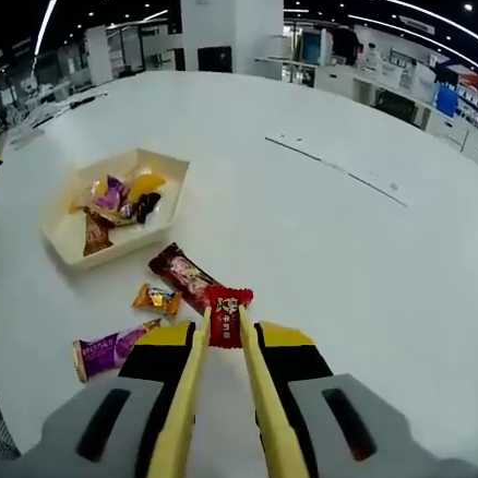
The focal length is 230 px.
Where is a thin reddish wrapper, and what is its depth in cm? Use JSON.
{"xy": [224, 299], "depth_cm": 13.7}
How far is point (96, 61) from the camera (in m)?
4.168
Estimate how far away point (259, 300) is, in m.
0.195
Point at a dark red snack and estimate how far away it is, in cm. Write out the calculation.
Pixel: (170, 263)
Edges: (175, 289), (197, 266)
Size in the image = sqrt((197 - 175)**2 + (289 - 266)**2) = 32 px
Real size ~ 2.9 cm
Depth = focal length * real size / size in the image = 230 * 2.9 / 32 = 20.8 cm
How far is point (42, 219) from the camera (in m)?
0.234
